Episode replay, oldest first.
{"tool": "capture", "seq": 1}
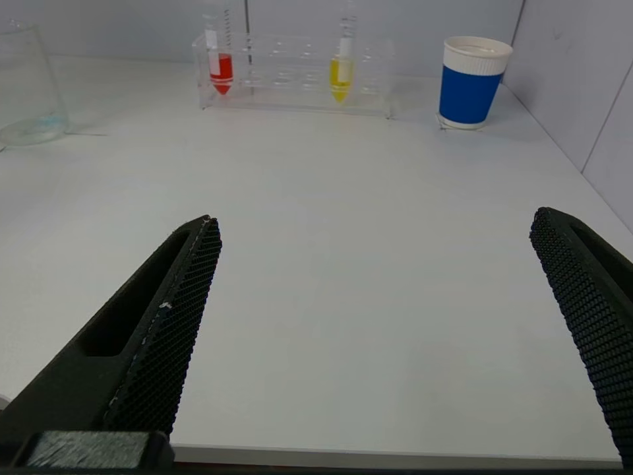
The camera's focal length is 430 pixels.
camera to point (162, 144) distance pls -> 459 millimetres
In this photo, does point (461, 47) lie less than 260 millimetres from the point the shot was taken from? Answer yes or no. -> no
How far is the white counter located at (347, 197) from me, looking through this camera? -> 387 millimetres
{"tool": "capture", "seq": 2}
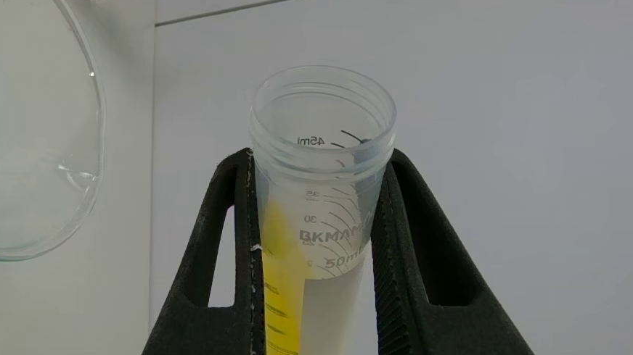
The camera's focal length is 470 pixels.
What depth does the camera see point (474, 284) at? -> 88 millimetres
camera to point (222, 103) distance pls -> 402 millimetres
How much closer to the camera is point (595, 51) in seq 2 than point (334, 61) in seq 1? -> 149 millimetres
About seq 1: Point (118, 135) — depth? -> 477 millimetres
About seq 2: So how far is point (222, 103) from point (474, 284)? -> 343 millimetres
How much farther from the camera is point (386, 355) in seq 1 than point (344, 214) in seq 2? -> 139 millimetres
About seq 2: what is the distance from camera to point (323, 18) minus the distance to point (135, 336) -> 73 millimetres
